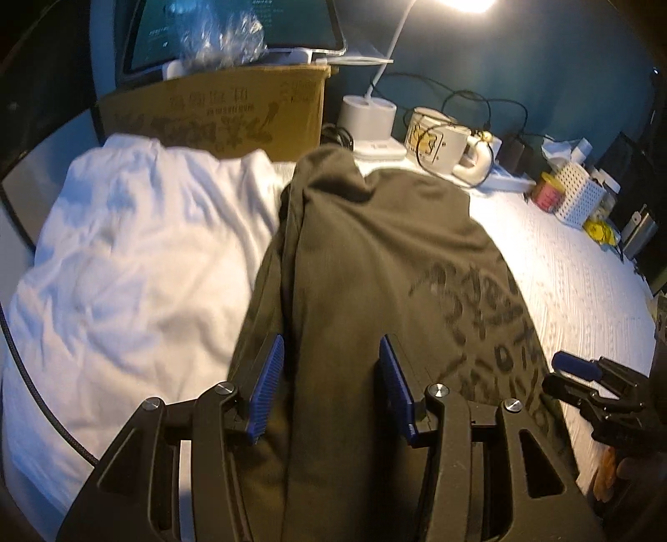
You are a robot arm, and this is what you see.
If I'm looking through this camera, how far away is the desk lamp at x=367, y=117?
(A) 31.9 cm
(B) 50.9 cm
A
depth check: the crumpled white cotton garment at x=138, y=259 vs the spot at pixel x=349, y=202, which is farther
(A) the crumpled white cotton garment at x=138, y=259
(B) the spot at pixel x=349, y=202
B
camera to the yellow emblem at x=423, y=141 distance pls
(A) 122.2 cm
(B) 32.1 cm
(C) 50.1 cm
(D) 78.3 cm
B
